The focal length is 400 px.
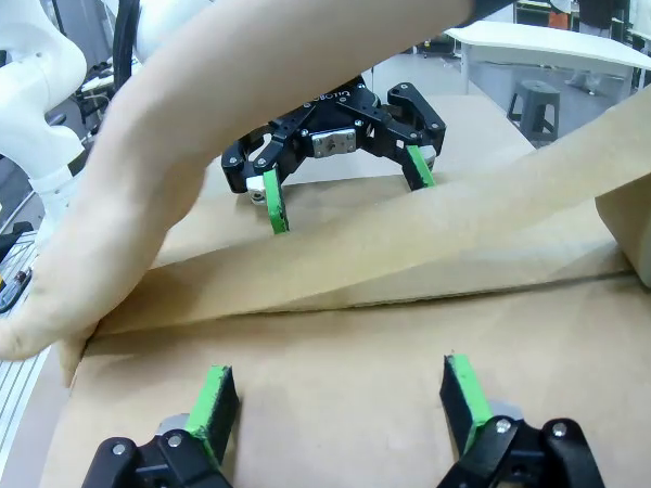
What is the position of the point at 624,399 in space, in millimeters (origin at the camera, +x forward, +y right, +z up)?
(111, 114, -57)

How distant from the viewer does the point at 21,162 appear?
1.262 feet

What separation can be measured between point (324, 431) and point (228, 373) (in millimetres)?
39

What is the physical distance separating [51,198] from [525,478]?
22.23 inches

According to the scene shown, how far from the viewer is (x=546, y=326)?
0.145 meters

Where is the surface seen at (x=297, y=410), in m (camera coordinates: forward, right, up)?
(0.133, -0.010, -0.060)

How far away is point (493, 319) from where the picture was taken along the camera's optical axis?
153 millimetres

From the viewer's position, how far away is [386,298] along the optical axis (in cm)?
18.4

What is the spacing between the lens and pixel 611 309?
5.75 inches

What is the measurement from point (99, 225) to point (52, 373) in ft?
0.640

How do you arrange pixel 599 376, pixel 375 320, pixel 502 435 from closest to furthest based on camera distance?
1. pixel 502 435
2. pixel 599 376
3. pixel 375 320

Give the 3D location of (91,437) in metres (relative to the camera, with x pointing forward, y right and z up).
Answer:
(0.129, -0.096, -0.079)

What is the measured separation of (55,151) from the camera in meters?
0.414

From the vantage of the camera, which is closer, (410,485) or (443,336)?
(410,485)

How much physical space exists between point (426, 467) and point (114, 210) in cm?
15.7

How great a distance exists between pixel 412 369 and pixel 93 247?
0.142 meters

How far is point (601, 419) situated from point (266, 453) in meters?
0.121

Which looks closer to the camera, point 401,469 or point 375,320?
point 401,469

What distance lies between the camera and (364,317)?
179mm

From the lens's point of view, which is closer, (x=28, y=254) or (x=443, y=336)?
(x=443, y=336)

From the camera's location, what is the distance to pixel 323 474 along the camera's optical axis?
0.112 m

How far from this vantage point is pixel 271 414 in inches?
5.22

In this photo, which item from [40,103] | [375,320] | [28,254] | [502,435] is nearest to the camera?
[502,435]
